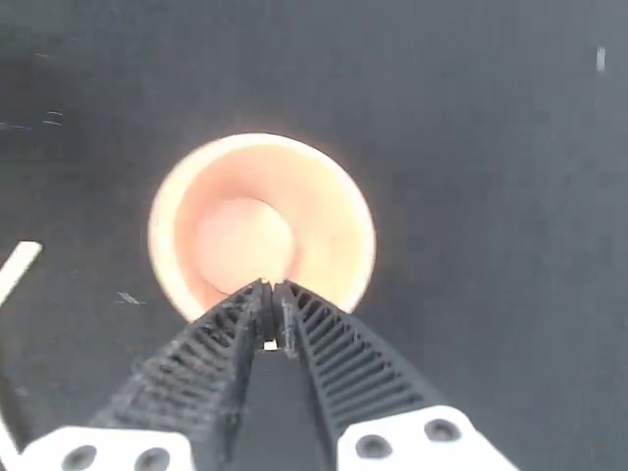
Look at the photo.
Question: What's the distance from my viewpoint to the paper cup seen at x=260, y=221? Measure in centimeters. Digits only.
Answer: 23.9

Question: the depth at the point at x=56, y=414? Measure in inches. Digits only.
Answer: 8.6

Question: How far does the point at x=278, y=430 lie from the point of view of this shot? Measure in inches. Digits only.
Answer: 9.7

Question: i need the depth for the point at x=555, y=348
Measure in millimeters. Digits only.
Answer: 300

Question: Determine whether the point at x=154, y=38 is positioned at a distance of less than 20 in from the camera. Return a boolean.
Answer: True

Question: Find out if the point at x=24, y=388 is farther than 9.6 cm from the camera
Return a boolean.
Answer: True

